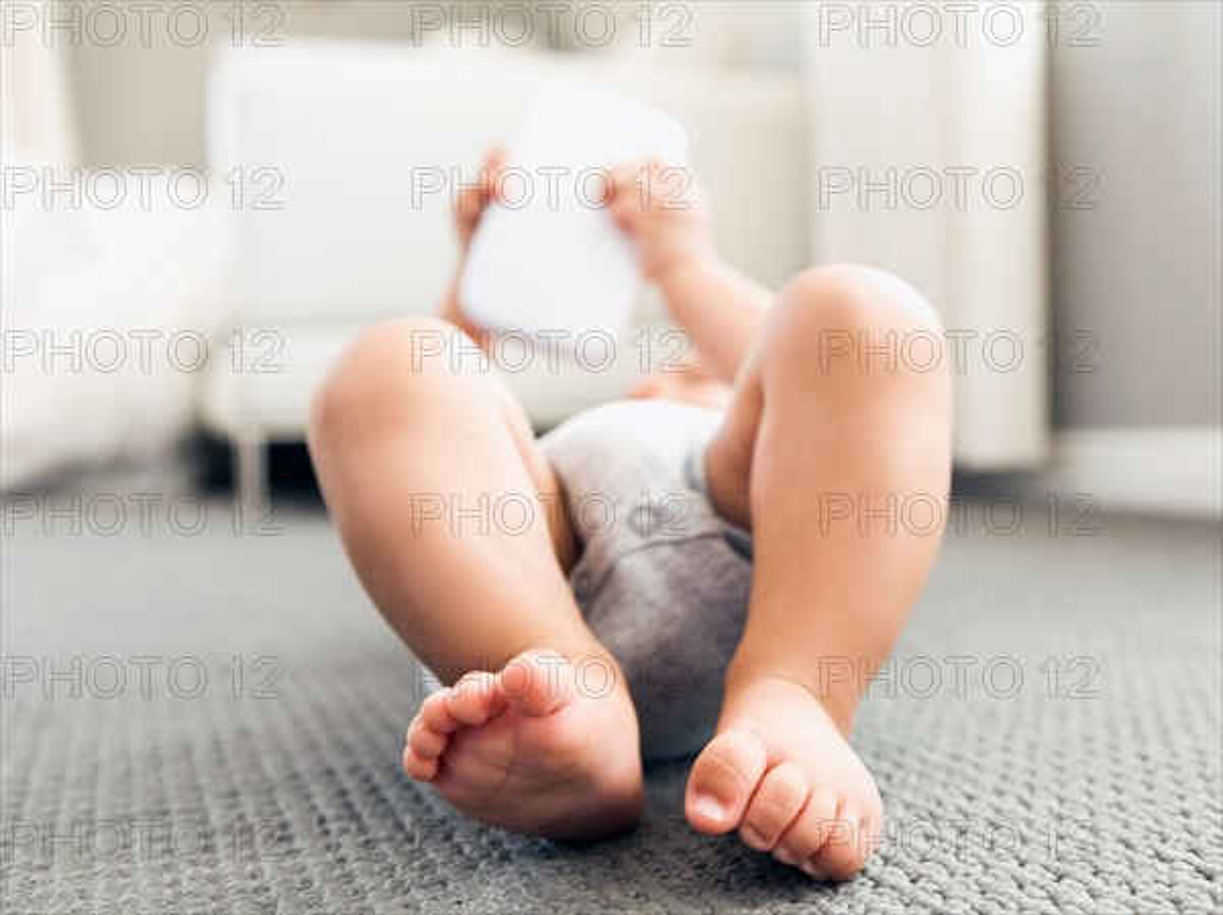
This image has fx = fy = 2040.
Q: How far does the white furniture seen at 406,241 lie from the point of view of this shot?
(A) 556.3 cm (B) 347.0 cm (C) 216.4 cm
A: (C) 216.4 cm
